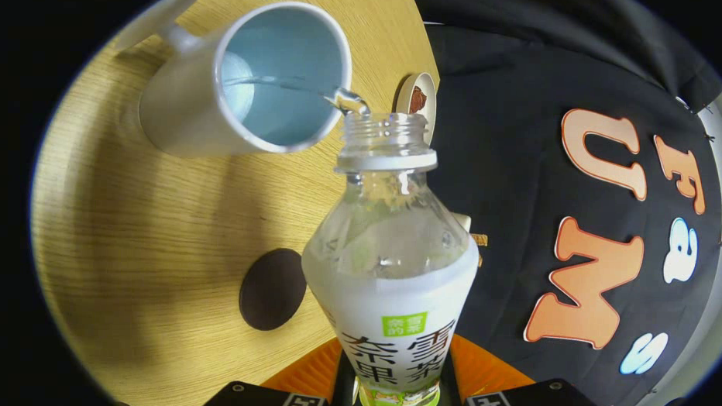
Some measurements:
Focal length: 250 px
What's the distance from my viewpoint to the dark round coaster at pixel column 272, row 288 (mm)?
229 millimetres
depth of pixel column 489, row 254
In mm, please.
509 millimetres
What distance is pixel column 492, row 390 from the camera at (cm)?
6.0 centimetres
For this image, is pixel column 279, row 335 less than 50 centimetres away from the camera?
yes
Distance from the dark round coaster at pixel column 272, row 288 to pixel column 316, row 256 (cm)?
18.6 centimetres
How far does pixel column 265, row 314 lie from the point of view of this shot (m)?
0.220 metres
